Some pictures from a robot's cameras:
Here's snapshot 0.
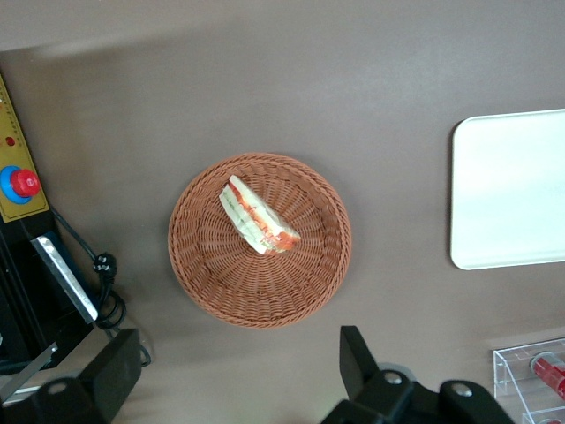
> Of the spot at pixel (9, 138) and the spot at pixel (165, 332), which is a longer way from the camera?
The spot at pixel (165, 332)
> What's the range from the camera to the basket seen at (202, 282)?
58.8 centimeters
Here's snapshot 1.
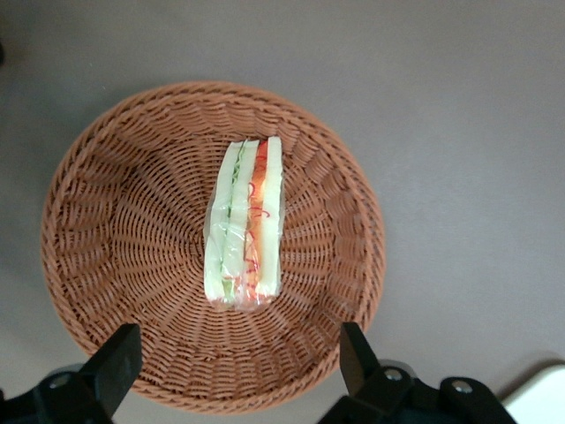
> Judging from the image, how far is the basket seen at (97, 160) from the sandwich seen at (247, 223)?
15.1 centimeters
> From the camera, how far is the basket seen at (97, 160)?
28.8 centimeters
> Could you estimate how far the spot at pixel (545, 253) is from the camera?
33.8 centimeters
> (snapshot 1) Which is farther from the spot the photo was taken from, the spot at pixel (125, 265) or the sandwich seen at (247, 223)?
The spot at pixel (125, 265)
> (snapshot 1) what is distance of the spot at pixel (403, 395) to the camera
9.3 centimeters
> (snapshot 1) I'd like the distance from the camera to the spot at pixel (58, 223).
29.2 centimeters
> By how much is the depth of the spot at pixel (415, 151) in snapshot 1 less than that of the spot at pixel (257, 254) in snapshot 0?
27.2 centimeters
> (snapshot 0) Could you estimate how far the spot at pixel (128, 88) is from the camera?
54.6 centimeters
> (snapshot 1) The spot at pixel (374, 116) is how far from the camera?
31.9 centimeters
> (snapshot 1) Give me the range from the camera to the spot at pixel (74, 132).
32.4 centimeters
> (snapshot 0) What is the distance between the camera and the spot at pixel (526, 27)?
52.9 centimeters
